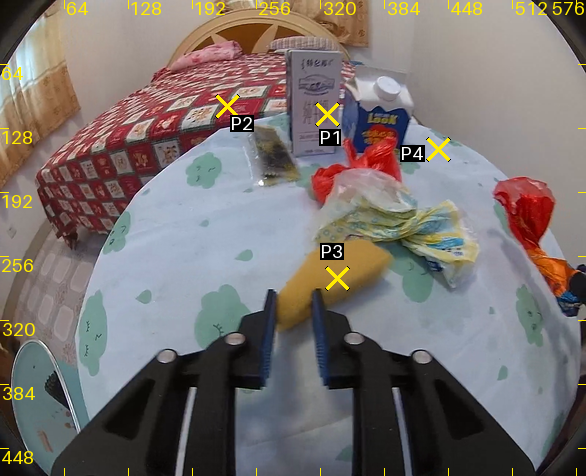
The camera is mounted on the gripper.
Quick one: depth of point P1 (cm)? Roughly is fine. Around 22 cm
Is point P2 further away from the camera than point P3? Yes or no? Yes
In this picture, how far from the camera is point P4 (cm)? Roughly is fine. Around 27 cm
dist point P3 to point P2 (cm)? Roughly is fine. Around 47 cm
